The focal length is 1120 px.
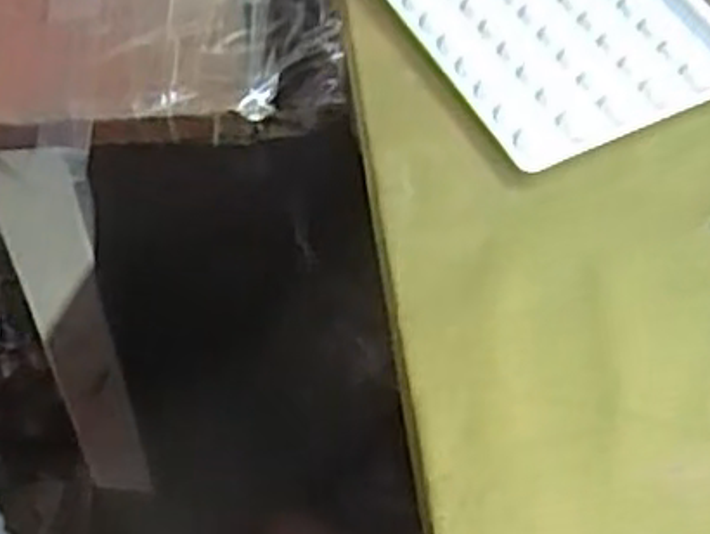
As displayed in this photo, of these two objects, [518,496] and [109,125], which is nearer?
[518,496]

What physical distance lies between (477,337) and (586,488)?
2.04 inches

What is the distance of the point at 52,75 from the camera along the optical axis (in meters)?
0.42

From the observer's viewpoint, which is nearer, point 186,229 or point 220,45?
point 220,45

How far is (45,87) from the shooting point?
414mm

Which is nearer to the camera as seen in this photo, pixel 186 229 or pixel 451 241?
pixel 451 241

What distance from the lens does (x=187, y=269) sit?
3.189 feet

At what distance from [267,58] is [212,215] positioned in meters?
0.54

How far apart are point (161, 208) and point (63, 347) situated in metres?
0.31

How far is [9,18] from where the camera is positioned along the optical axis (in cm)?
44.3

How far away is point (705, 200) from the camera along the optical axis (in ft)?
1.09

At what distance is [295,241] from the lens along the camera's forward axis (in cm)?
95.1

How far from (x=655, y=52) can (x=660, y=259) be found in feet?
0.27

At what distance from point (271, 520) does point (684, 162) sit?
2.150 ft

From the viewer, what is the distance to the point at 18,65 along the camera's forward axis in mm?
427

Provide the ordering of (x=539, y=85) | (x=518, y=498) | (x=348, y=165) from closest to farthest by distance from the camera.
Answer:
(x=518, y=498)
(x=539, y=85)
(x=348, y=165)

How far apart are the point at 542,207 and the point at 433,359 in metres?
0.06

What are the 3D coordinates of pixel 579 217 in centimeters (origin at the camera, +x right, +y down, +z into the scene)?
(6.7, -1.5, 33.1)

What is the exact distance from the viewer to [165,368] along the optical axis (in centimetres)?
98.1

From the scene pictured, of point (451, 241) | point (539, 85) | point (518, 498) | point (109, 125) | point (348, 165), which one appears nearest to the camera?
point (518, 498)

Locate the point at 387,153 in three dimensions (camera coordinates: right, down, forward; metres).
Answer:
(0.010, -0.034, 0.342)

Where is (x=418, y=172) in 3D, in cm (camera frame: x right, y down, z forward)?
(1.9, -2.8, 33.9)

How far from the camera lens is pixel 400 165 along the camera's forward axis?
13.34 inches
